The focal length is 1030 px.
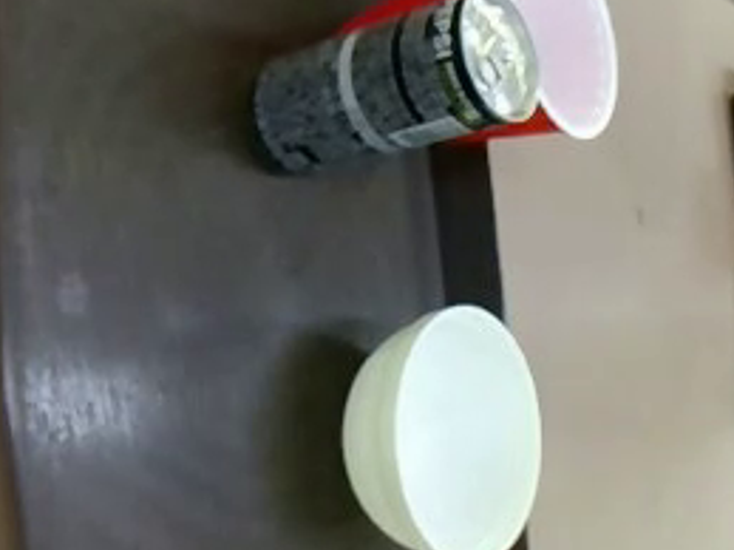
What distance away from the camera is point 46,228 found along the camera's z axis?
34.6 centimetres

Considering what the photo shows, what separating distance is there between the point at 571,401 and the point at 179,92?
1.096 ft

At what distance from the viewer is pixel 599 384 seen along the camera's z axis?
0.653 metres

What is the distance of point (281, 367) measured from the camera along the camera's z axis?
428mm

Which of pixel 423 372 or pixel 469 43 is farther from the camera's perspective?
pixel 423 372

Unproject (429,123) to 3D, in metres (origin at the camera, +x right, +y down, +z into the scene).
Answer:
(0.022, -0.056, 0.377)

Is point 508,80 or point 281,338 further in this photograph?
point 281,338

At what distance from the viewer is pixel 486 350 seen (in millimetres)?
447

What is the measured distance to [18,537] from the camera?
319mm

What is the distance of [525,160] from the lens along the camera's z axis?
0.612m

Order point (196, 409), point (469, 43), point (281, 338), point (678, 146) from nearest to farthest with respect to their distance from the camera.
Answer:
point (469, 43) → point (196, 409) → point (281, 338) → point (678, 146)

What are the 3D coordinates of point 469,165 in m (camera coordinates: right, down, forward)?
(0.052, -0.056, 0.526)

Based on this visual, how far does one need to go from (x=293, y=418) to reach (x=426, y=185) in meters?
0.153

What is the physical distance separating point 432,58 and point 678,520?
0.502 meters

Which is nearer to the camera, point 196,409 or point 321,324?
point 196,409

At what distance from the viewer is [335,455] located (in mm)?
446

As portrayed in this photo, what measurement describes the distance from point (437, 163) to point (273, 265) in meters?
0.135

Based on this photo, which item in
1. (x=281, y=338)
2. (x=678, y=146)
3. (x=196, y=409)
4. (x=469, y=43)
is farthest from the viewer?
(x=678, y=146)

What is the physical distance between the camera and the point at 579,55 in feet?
1.719

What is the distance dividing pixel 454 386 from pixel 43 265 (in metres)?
0.178

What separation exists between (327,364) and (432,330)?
0.056 m

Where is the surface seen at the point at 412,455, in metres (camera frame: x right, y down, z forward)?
(0.017, 0.070, 0.399)

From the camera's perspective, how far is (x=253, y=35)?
0.438 meters
